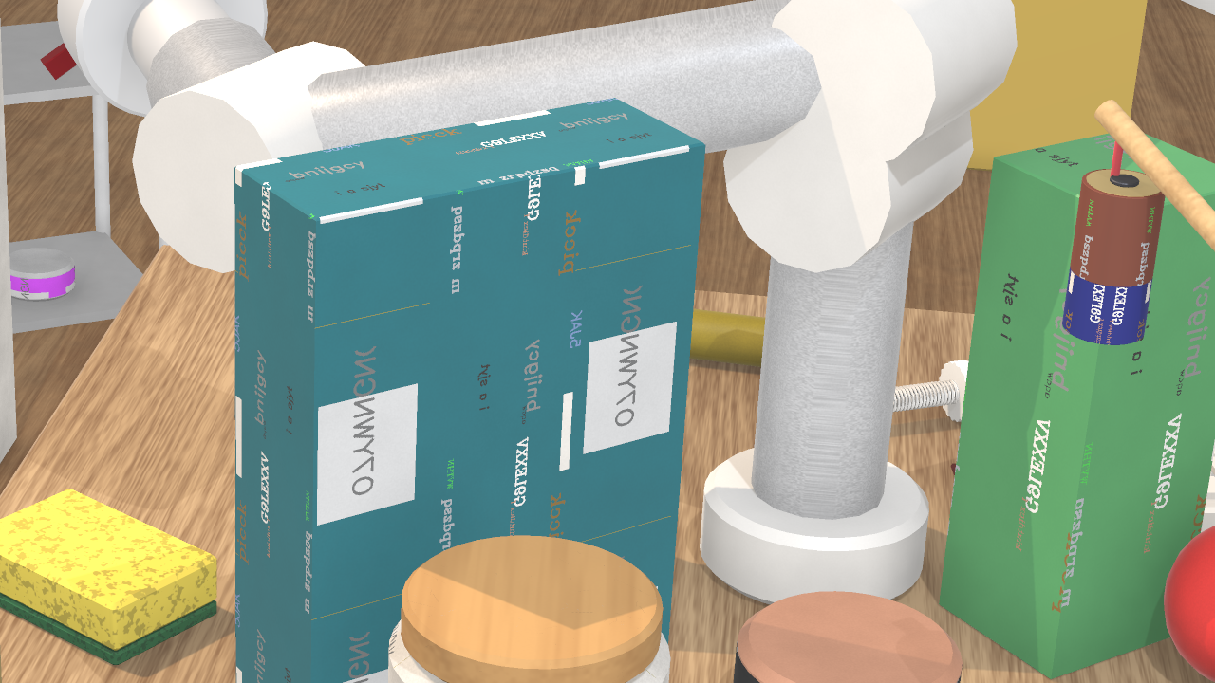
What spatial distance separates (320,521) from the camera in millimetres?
872

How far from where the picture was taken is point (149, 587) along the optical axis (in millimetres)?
1027

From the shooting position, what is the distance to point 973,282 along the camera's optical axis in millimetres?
3302

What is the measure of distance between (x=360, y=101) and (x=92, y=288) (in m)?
2.148

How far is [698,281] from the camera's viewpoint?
10.684ft

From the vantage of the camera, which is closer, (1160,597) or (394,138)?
(394,138)

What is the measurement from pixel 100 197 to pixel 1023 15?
49.24 inches

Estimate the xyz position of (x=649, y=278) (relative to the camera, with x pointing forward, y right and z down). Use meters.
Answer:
(0.918, 0.015, -0.022)

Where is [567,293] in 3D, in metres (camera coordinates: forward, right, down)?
(0.899, -0.014, -0.016)

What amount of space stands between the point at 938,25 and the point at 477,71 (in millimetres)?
175

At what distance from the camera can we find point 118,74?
1132 millimetres

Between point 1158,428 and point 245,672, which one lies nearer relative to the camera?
point 245,672

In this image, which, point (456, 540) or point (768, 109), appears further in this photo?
point (768, 109)

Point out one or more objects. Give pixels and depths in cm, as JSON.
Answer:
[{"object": "battery", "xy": [1112, 257], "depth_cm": 82.5}]

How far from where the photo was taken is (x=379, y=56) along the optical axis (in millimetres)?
3979

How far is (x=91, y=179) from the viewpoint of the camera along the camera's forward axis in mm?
3454

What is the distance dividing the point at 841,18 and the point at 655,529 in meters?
0.203

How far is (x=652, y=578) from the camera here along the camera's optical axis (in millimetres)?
974
